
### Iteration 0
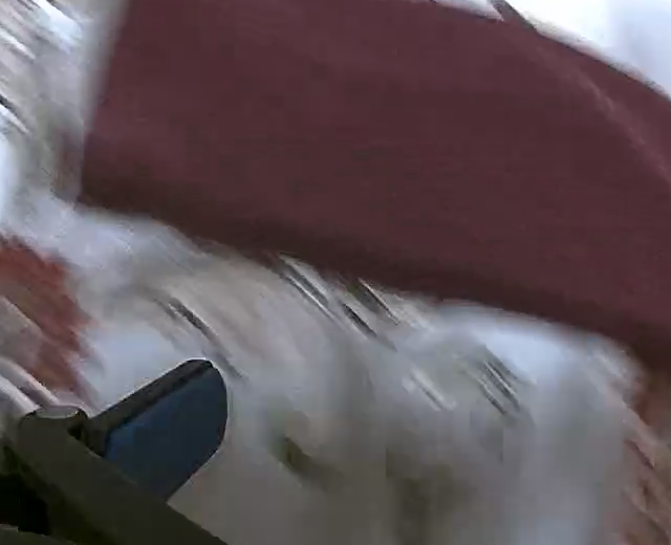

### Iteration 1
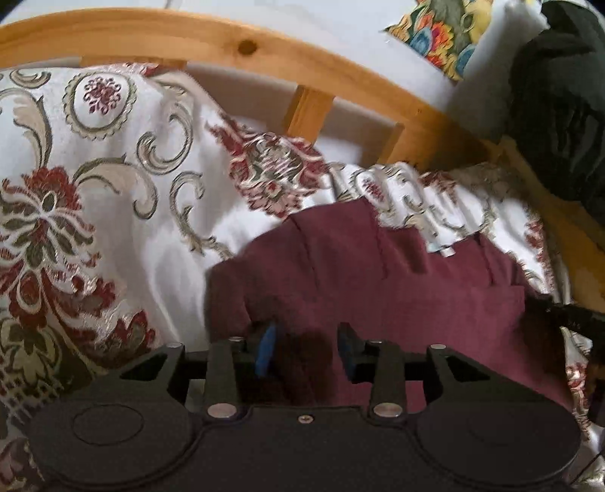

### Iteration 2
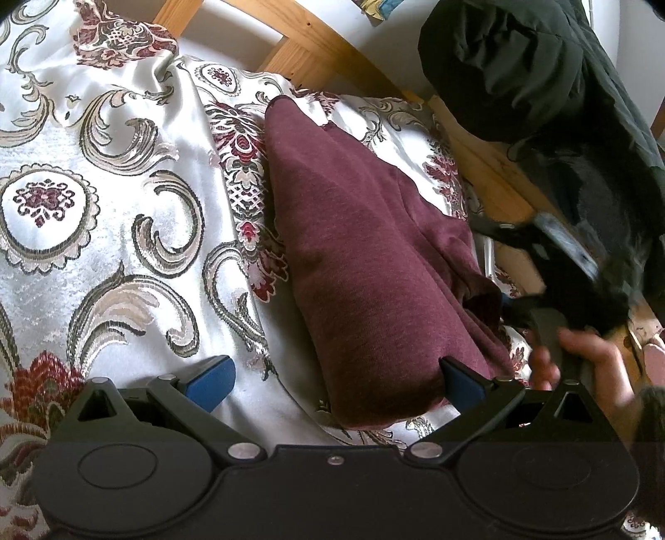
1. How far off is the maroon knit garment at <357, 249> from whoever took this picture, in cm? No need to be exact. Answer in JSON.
{"estimate_cm": 17}
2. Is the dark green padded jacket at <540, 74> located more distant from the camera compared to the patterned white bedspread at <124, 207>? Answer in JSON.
{"estimate": true}
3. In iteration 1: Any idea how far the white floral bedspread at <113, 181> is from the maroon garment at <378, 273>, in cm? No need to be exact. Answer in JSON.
{"estimate_cm": 22}
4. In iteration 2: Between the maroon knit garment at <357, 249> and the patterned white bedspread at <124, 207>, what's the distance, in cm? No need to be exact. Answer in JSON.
{"estimate_cm": 13}
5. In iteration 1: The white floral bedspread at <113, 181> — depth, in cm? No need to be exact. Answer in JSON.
{"estimate_cm": 16}
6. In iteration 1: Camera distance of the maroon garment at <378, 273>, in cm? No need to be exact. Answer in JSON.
{"estimate_cm": 24}
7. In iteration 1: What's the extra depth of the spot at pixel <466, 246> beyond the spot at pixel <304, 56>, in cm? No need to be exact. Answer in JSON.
{"estimate_cm": 7}
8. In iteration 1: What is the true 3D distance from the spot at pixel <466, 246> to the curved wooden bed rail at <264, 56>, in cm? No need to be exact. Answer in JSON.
{"estimate_cm": 34}
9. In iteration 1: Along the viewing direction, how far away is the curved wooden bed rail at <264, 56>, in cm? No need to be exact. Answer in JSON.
{"estimate_cm": 25}
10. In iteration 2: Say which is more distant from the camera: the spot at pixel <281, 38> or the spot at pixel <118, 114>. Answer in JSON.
{"estimate": "spot at pixel <281, 38>"}
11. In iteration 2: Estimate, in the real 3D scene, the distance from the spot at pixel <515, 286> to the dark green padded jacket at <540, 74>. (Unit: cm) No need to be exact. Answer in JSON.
{"estimate_cm": 36}
